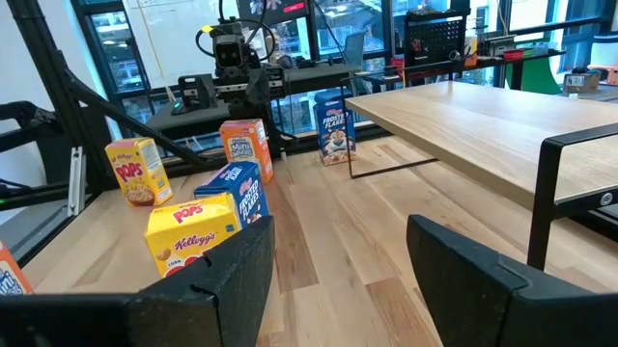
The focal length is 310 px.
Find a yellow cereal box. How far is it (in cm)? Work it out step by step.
Position in the image: (133, 157)
Edge pixels: (118, 180), (161, 163)
Apparent size = √((161 - 118)² + (180 - 163)²) = 46 px
Real size ≈ 8.5 cm
Distance from the camera = focal length × real size / apparent size = 310 × 8.5 / 46 = 57.3 cm
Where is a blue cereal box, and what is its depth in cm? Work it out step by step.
Position in the image: (329, 110)
Edge pixels: (331, 101), (339, 162)
Apparent size = √((339 - 331)² + (162 - 101)²) = 62 px
Real size ≈ 12.9 cm
Distance from the camera = focal length × real size / apparent size = 310 × 12.9 / 62 = 64.5 cm
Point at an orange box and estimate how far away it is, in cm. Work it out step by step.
Position in the image: (243, 134)
Edge pixels: (226, 156), (267, 147)
Apparent size = √((267 - 226)² + (156 - 147)²) = 42 px
Real size ≈ 8.0 cm
Distance from the camera = focal length × real size / apparent size = 310 × 8.0 / 42 = 59.0 cm
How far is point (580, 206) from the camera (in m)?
0.17
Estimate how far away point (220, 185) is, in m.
0.31
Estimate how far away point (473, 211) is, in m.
0.43
